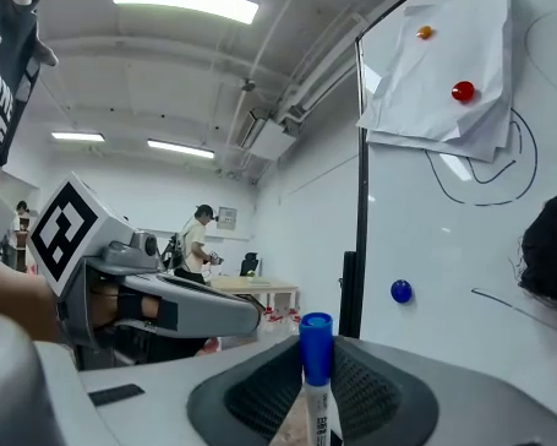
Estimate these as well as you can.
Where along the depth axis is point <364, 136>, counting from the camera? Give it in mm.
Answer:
297 millimetres.
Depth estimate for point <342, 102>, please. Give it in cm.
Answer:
205.2 centimetres.
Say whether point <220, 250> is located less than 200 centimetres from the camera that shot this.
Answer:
No.
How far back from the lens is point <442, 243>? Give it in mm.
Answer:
149 millimetres.
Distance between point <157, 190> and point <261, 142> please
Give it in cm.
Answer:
289.3 centimetres.
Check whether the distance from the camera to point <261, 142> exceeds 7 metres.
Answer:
No.
